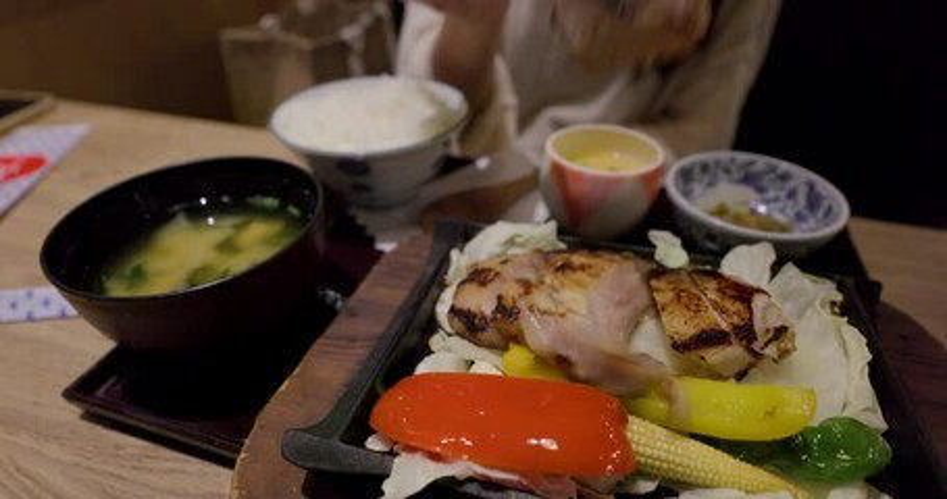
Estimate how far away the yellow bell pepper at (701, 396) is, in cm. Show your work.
Opposite edges: (503, 372), (811, 417)
Actual span ≈ 10.2 cm
Span in the image = √((811 - 503)² + (417 - 372)²) = 311 px
Focal length ≈ 650 px
Distance = focal length · actual span / span in the image = 650 · 10.2 / 311 = 21.3 cm
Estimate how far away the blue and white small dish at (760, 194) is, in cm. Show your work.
Opposite edges: (666, 194), (849, 208)
Actual span ≈ 10.7 cm
Span in the image = √((849 - 666)² + (208 - 194)²) = 184 px
Distance = focal length · actual span / span in the image = 650 · 10.7 / 184 = 37.8 cm
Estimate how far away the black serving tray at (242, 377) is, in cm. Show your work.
Opposite edges: (82, 409), (368, 237)
Actual span ≈ 13.8 cm
Span in the image = √((368 - 82)² + (409 - 237)²) = 334 px
Distance = focal length · actual span / span in the image = 650 · 13.8 / 334 = 26.9 cm
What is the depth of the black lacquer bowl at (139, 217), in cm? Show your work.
Opposite edges: (42, 272), (324, 222)
Actual span ≈ 12.1 cm
Span in the image = √((324 - 42)² + (272 - 222)²) = 286 px
Distance = focal length · actual span / span in the image = 650 · 12.1 / 286 = 27.5 cm
